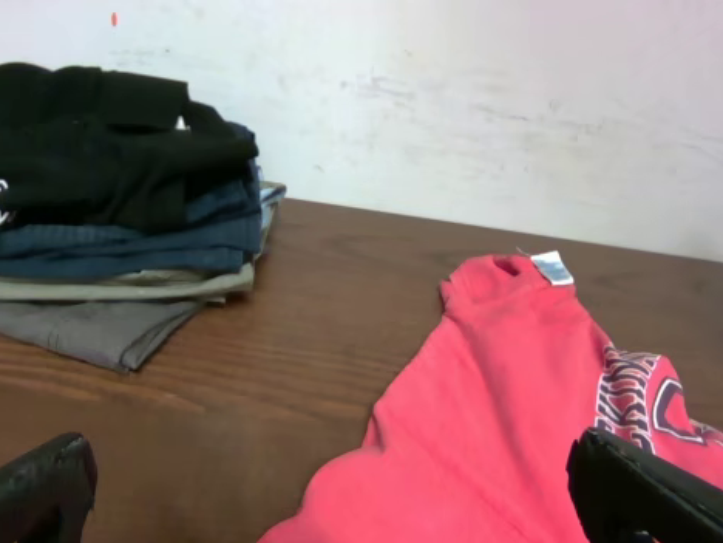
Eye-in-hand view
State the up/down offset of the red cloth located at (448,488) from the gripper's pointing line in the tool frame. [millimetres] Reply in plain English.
162 millimeters down in the wrist view.

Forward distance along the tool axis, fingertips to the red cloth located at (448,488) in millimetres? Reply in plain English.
135 millimeters along the approach axis.

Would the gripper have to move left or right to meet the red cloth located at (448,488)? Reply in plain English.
Looks like right.

